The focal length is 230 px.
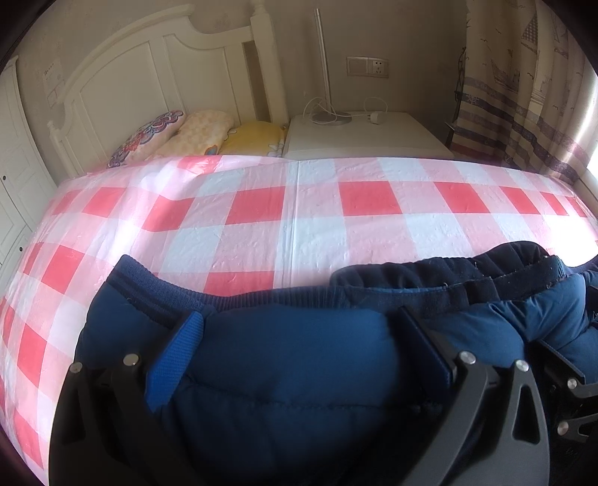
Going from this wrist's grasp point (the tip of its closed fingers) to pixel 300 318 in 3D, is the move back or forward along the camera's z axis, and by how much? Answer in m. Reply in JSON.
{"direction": "back", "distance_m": 0.027}

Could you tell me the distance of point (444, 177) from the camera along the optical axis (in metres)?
0.234

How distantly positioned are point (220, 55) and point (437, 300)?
3.278 feet

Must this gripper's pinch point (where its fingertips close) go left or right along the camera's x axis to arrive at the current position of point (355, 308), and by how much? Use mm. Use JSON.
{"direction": "right", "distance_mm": 28}

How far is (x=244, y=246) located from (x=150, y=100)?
105.1cm

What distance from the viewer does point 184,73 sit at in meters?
0.661

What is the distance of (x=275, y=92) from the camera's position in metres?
0.751

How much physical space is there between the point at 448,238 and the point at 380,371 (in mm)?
146

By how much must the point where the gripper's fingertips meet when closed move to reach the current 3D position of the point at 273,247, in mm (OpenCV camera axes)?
(-21, -34, 61)

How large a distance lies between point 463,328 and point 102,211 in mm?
371

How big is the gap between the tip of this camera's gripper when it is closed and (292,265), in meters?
0.052

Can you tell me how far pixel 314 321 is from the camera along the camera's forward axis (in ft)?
0.336

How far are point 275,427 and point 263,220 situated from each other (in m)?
0.176

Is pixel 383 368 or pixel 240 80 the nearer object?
pixel 383 368

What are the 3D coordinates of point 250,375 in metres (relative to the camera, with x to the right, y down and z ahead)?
(-0.020, 0.054, 0.084)

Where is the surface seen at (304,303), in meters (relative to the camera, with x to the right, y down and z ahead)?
(0.003, 0.029, 0.116)

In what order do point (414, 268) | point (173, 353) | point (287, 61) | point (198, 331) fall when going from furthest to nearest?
point (287, 61)
point (414, 268)
point (198, 331)
point (173, 353)

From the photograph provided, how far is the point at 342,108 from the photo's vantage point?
32.58 inches

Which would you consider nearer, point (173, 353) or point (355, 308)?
point (173, 353)

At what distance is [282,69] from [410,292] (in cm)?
94.4

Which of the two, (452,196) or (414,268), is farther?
(452,196)

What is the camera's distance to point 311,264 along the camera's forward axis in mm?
176

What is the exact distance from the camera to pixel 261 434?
0.069 m

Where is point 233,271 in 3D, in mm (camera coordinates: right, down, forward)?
(-52, 20, 180)

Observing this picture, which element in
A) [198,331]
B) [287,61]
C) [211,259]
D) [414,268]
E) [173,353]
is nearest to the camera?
[173,353]

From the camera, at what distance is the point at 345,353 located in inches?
3.57

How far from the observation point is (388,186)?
0.230 meters
